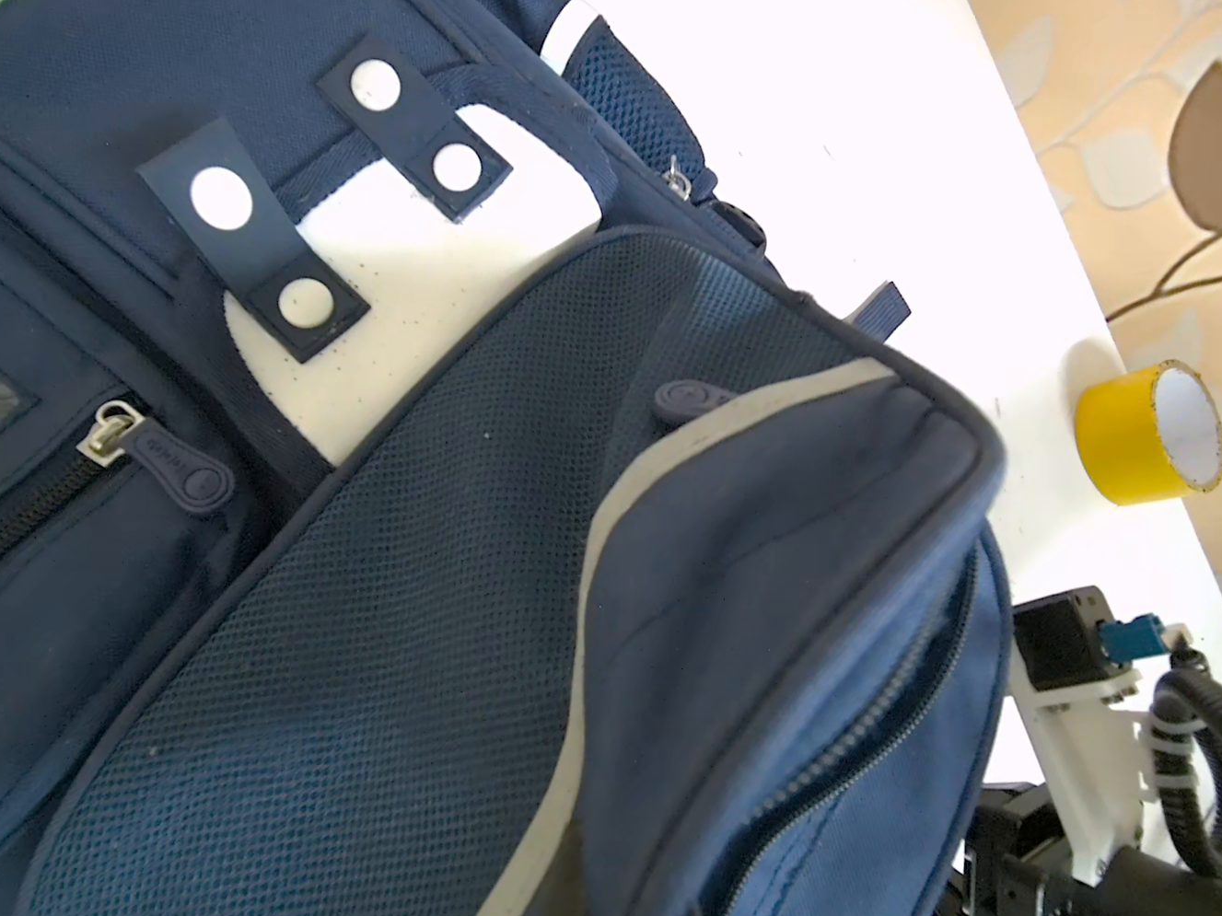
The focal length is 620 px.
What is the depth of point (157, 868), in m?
0.123
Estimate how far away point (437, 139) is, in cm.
19.3
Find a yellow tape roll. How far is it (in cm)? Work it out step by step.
Location: (1147, 417)
Edges: (1082, 460), (1218, 416)
Apparent size = sqrt((1218 - 1082)^2 + (460 - 416)^2) = 143 px
Actual size ≈ 9.7 cm
Depth = focal length * actual size / apparent size = 620 * 9.7 / 143 = 42.1 cm
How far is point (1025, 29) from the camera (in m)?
0.520
